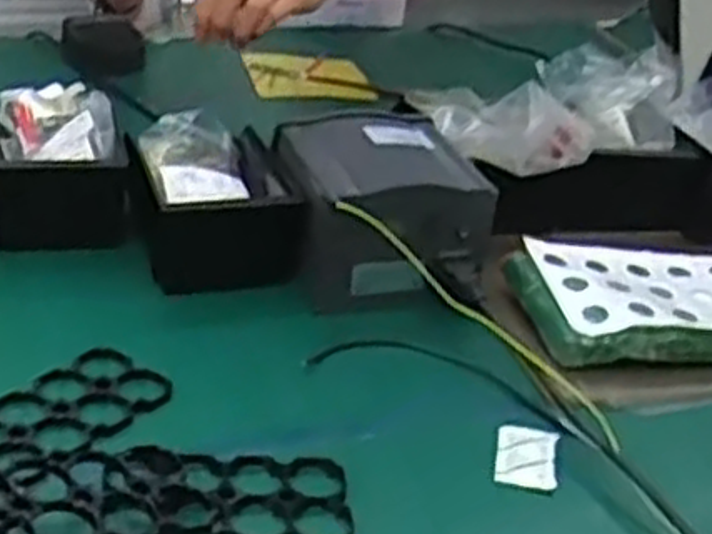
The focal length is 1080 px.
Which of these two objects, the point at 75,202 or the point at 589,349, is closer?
the point at 589,349

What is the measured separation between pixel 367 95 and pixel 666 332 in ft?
1.66

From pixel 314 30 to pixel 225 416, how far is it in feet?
2.69

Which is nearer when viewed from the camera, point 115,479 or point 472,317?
point 115,479

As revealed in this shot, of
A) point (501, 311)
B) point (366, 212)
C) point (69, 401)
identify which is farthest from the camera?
point (501, 311)

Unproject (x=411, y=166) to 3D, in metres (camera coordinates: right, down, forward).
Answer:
(0.037, -0.070, 0.777)

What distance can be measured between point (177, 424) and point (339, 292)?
17.6cm

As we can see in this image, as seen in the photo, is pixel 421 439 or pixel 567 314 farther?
pixel 567 314

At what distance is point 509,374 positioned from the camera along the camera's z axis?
70.6 cm

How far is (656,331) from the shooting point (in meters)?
0.72

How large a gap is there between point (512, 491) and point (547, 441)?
0.04m

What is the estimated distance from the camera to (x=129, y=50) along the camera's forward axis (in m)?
1.17

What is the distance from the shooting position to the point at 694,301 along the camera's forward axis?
76.8 cm

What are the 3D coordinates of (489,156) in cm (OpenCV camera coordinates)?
(9.9, -8.3, 84.7)

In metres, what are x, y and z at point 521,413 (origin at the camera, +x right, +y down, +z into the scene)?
(0.101, 0.091, 0.684)

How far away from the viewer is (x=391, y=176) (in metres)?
0.76

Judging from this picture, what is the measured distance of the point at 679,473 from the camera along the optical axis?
69.2cm

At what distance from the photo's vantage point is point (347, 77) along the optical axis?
117.7 cm

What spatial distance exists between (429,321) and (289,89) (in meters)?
0.47

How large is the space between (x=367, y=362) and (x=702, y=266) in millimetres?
265

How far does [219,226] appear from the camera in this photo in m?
0.80

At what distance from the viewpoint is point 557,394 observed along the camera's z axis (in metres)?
0.67

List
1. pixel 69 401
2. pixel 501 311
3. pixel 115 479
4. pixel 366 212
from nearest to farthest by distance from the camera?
1. pixel 115 479
2. pixel 69 401
3. pixel 366 212
4. pixel 501 311
